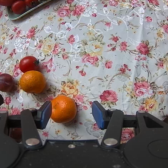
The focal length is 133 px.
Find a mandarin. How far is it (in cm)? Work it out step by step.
Location: (63, 109)
Edge pixels: (63, 123), (64, 95)
Span in the image = sqrt((64 - 63)^2 + (123 - 95)^2) = 28 px
Actual span ≈ 4.0 cm
Depth = focal length * actual span / span in the image = 133 * 4.0 / 28 = 19.0 cm
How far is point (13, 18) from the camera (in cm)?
26.8
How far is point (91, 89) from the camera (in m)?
0.20
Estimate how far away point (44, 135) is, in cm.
20.3
